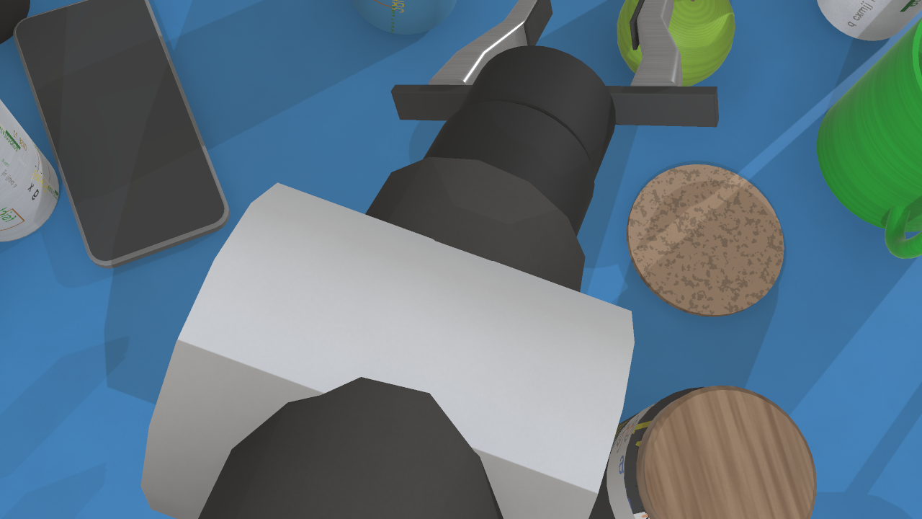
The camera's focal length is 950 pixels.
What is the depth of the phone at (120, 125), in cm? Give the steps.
Actual size ~ 7.3 cm
Endpoints: (52, 149), (187, 102)
Size in the image = sqrt((187 - 52)**2 + (149 - 102)**2) = 143 px
Depth = focal length * actual size / size in the image = 950 * 7.3 / 143 = 48.5 cm
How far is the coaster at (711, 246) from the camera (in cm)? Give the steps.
Actual size ~ 8.6 cm
Endpoints: (642, 190), (768, 291)
Size in the image = sqrt((768 - 642)**2 + (291 - 190)**2) = 161 px
Depth = focal length * actual size / size in the image = 950 * 8.6 / 161 = 50.7 cm
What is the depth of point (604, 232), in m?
0.52
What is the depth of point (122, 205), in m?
0.49
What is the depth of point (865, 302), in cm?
51.9
